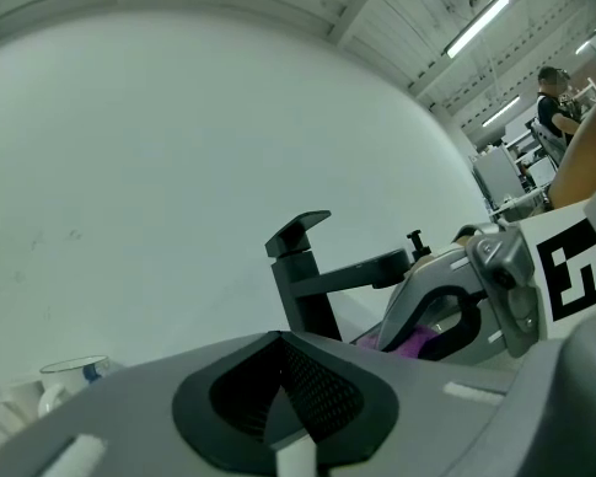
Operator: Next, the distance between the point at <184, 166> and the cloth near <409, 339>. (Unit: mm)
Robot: approx. 355 mm
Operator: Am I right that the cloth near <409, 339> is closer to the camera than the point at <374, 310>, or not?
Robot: yes
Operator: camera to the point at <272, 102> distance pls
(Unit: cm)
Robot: approx. 40.4 cm
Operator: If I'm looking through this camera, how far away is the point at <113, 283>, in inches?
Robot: approx. 6.2 in
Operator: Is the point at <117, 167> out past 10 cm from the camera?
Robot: yes
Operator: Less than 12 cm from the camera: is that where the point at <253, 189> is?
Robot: no
